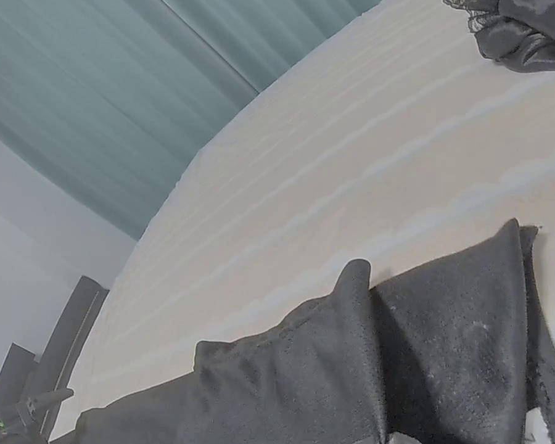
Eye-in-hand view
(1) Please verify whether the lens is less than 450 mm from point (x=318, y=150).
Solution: Yes.
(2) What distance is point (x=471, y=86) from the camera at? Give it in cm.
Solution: Close to 20.2 cm.
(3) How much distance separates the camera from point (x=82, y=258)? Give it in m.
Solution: Approximately 2.280 m.
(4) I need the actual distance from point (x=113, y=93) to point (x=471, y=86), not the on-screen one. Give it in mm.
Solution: I'd say 1979 mm.
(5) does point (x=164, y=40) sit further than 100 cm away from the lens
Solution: Yes.
